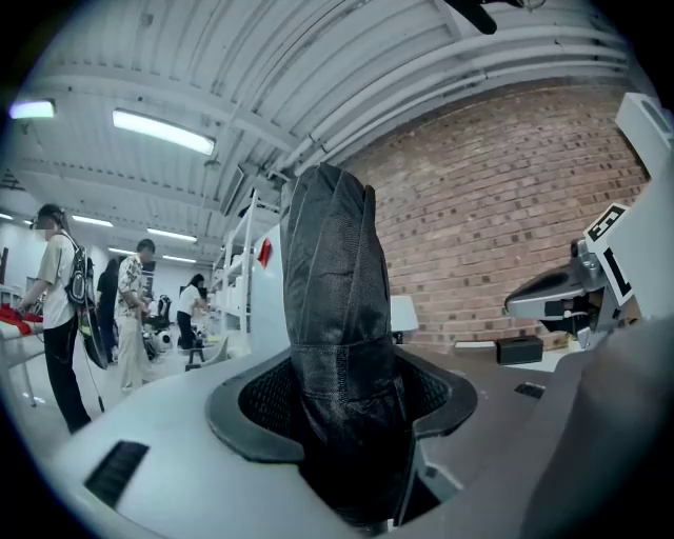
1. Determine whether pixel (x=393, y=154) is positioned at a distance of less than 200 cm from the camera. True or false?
true
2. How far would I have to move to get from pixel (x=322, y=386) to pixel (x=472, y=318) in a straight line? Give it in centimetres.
roughly 93 cm
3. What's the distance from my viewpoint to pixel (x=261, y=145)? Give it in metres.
roughly 1.50 m
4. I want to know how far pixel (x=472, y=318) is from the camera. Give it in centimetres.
roughly 66 cm
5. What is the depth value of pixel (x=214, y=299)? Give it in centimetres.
roughly 216 cm
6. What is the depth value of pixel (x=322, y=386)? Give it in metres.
roughly 0.07 m
